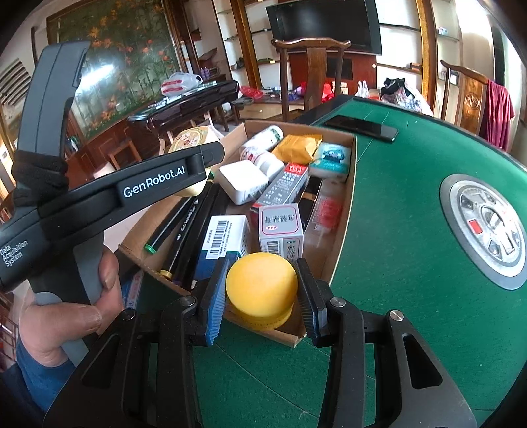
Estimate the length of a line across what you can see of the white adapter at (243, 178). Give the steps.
Physical size ≈ 4.8 cm
Edges: (227, 194), (256, 166)
Size in pixels = √((256 − 227)² + (194 − 166)²) = 40 px
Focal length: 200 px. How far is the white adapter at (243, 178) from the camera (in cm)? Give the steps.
Distance from the camera = focal length × physical size ÷ size in pixels = 200 × 4.8 ÷ 40 = 24.0 cm
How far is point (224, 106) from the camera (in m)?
2.482
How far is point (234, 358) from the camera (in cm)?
13.6
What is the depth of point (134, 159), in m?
2.221
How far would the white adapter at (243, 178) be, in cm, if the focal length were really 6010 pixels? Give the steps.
Distance from the camera = focal length × physical size ÷ size in pixels = 6010 × 4.8 ÷ 40 = 721.2 cm
